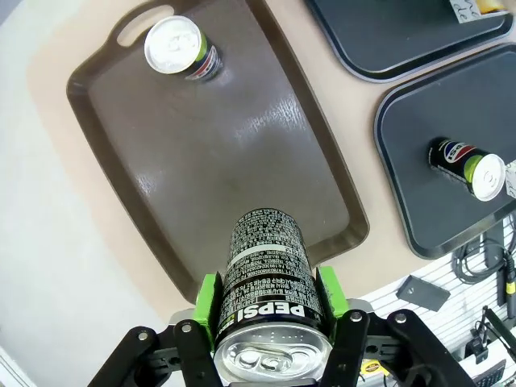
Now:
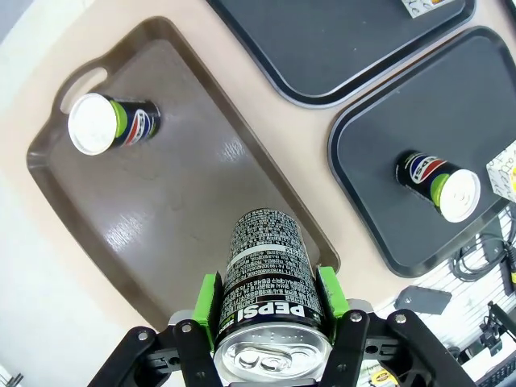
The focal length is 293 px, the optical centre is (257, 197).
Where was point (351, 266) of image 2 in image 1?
[375, 238]
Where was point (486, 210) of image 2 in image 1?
[498, 209]
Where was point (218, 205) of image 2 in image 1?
[263, 156]
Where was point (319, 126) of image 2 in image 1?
[368, 99]
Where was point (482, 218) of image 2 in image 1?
[494, 215]
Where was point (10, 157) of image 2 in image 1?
[45, 84]
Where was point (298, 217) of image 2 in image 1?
[336, 178]
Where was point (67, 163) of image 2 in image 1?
[111, 95]
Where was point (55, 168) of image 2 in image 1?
[95, 99]
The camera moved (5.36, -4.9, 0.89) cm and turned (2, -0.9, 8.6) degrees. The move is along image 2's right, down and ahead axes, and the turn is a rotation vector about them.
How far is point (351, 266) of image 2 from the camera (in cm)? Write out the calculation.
In image 1: (375, 238)
Lens distortion: too large to triangulate
Depth ≈ 38.2 cm
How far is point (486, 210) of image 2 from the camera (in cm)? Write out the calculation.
In image 1: (498, 209)
Lens distortion: too large to triangulate
Depth ≈ 35.5 cm
